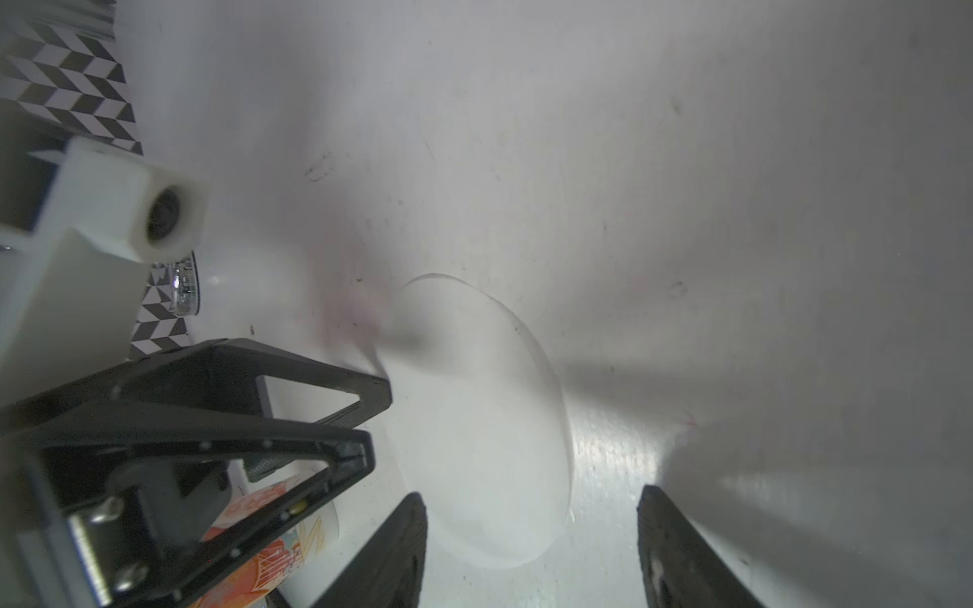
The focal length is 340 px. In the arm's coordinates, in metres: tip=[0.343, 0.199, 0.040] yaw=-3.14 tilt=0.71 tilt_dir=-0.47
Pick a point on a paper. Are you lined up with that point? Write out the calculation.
Paper: pixel (474, 420)
Spot straight below the gripper: (557, 464)
Offset right in the image ≈ -0.038 m
Offset up in the image ≈ 0.003 m
Image right, in the arm's axes = (cos(yaw), sin(yaw)) = (cos(-3.14), sin(-3.14)) = (-1.000, -0.002)
Image up, in the arm's axes = (-sin(yaw), cos(yaw)) = (0.002, -1.000)
Move = offset right · image right + offset up · image up = -0.038 · (-1.000, -0.002) + 0.003 · (0.002, -1.000) = (0.038, -0.003) m
New position = tip + move = (0.343, 0.199) + (0.038, -0.003) = (0.381, 0.196) m
Distance to move = √(0.038² + (-0.003)²) = 0.038 m
Lined up (within 0.02 m)? 0.038 ≥ 0.02, so no
